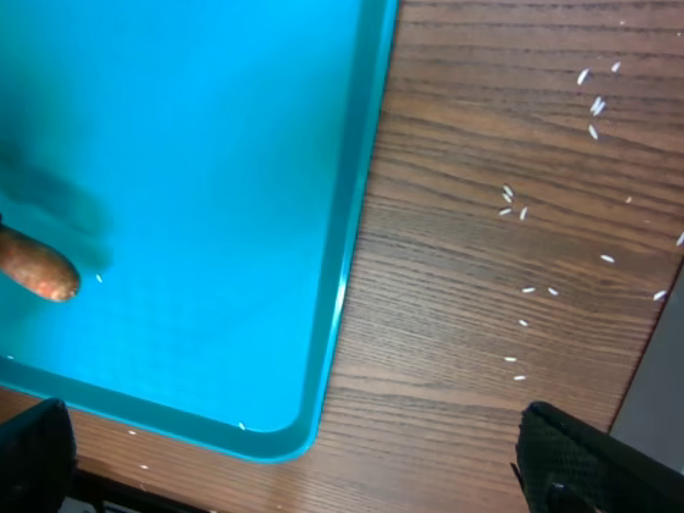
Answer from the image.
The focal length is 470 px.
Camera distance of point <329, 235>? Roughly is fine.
Roughly 0.26 m.
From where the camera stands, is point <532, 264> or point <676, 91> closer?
Point <676, 91>.
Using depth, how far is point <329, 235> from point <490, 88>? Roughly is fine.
Roughly 0.10 m.
